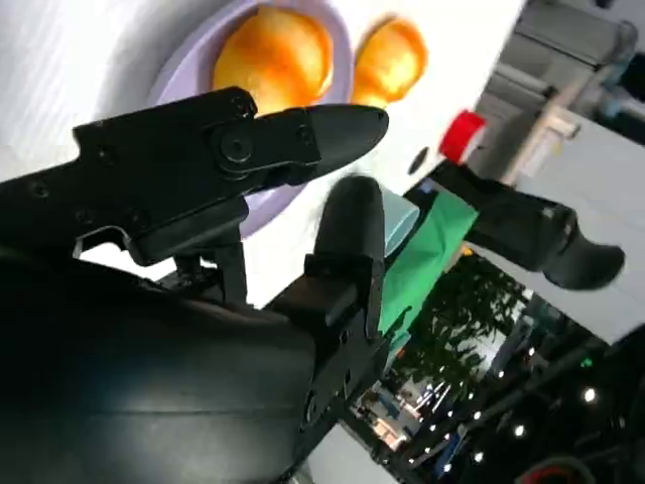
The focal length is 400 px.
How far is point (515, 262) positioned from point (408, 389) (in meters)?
3.597

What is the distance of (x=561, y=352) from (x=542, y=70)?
3.909m

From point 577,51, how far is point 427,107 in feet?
7.137

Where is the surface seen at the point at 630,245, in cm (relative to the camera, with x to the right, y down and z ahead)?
(150.7, 0.0, 191.6)

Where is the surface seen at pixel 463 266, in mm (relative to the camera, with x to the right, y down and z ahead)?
(1452, 219, 4087)

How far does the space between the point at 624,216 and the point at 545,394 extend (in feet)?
12.437

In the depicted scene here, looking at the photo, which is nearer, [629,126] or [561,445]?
[629,126]

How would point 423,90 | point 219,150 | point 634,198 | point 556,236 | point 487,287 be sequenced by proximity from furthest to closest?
point 487,287 > point 634,198 > point 556,236 > point 423,90 > point 219,150

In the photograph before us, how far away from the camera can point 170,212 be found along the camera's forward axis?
0.072 meters

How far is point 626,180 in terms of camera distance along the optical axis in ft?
6.132

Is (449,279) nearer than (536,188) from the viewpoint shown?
No

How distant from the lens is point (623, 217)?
190.4 cm

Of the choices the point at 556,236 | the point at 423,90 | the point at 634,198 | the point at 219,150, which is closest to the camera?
the point at 219,150

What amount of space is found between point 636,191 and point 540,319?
3567mm

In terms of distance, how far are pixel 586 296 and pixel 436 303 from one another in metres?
2.165

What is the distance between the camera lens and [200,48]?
21.4 centimetres

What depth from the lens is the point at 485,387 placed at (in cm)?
510.0

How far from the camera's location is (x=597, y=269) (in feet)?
4.106

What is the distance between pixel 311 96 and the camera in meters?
0.233

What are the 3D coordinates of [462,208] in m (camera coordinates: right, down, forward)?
(0.416, -0.112, 1.180)

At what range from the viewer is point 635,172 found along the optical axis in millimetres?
1845

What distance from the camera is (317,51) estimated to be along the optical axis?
0.729ft

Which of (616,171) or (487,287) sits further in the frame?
(487,287)
